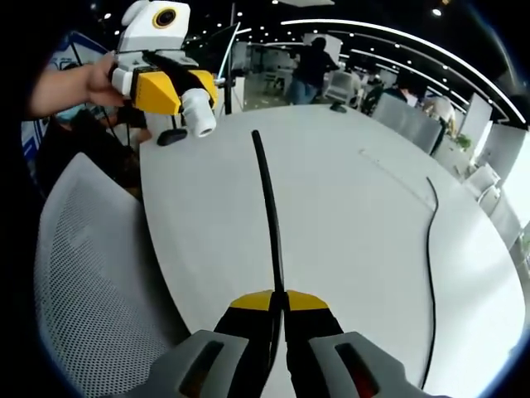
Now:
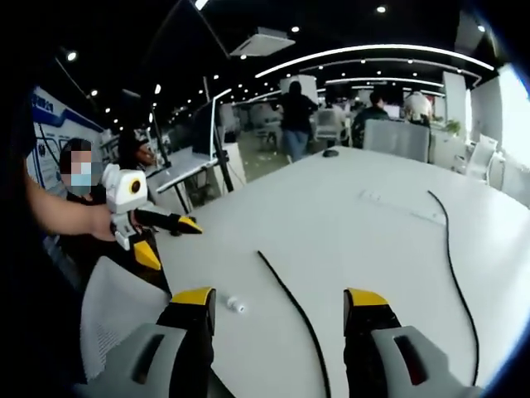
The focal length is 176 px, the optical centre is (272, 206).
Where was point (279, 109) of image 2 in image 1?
[296, 57]
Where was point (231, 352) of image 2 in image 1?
[196, 273]
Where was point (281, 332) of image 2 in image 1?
[258, 257]
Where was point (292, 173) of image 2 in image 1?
[296, 112]
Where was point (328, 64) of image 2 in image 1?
[360, 34]
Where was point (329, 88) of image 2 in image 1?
[353, 55]
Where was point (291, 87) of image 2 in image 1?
[315, 42]
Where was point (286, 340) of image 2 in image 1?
[261, 268]
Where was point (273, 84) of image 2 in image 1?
[297, 35]
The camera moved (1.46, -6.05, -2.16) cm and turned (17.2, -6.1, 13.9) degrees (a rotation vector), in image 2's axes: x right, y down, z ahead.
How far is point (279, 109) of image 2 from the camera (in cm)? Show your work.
Same point in image 1: (296, 57)
Lens distortion: too large to triangulate
Depth by eye ≈ 251.7 cm
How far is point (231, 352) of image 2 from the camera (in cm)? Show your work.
Same point in image 1: (196, 273)
Lens distortion: too large to triangulate
Depth by eye ≈ 19.4 cm
